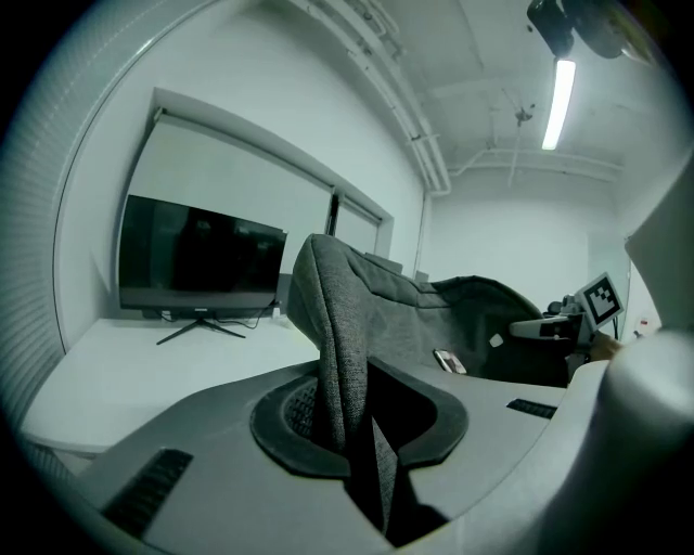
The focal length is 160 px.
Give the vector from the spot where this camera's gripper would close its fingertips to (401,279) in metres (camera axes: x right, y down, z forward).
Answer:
(0.065, -0.051, 0.110)

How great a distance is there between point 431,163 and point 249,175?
2.254 metres

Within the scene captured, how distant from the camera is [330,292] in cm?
10.1

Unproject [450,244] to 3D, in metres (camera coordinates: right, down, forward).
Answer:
(1.669, -0.542, 2.427)

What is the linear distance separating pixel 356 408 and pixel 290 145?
1161 mm

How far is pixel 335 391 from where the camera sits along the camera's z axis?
74 millimetres

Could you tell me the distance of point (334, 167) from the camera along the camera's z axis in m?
1.041

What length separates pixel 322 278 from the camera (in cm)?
10.5

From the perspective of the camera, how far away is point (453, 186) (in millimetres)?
2389

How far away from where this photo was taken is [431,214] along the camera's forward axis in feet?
8.548

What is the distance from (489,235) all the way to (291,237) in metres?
2.785

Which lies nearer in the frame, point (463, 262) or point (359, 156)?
point (359, 156)

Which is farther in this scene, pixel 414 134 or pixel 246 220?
pixel 414 134

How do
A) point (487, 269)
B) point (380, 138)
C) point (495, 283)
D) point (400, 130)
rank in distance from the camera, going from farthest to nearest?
point (487, 269) > point (400, 130) > point (380, 138) > point (495, 283)

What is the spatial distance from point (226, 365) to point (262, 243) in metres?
0.462

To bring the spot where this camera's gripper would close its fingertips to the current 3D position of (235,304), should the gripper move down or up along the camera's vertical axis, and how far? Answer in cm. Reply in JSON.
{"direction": "down", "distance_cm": 5.5}

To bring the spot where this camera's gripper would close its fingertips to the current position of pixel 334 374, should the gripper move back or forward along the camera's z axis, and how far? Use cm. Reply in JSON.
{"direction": "back", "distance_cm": 3.2}

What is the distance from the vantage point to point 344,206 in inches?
56.91

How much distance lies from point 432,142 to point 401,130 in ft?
1.459

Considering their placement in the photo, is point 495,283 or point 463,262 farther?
point 463,262

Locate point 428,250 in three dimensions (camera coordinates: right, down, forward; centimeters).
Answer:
(137.3, -45.4, 264.4)

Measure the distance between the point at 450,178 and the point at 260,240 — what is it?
3278 millimetres

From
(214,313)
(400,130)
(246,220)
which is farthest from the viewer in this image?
(400,130)

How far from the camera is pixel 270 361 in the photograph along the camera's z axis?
1.595ft

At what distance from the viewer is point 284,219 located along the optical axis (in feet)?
3.289

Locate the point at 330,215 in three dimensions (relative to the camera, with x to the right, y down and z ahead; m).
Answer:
(-0.159, -0.528, 1.335)

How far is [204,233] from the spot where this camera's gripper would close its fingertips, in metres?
0.638
